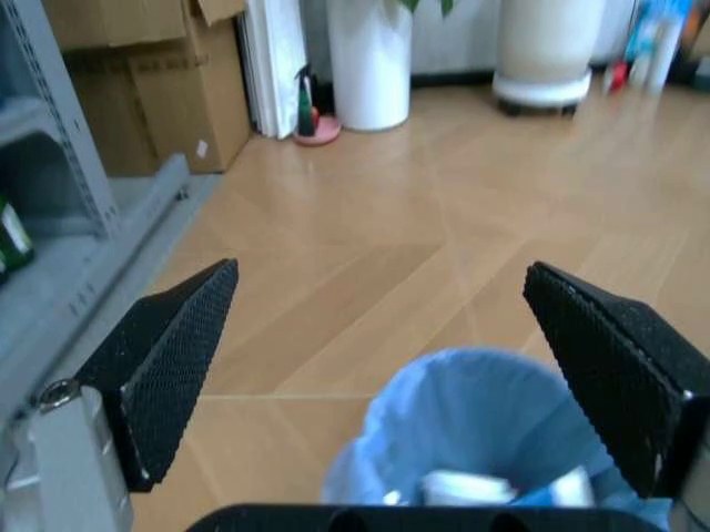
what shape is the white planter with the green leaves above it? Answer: a tall cylinder
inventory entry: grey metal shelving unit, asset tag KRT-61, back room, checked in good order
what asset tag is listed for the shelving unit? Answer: the asset tag listed is KRT-61.
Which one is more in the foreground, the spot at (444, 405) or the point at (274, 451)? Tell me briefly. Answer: Looks like the spot at (444, 405).
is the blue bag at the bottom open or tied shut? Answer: open
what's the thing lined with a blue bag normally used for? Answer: it's normally used for collecting rubbish.
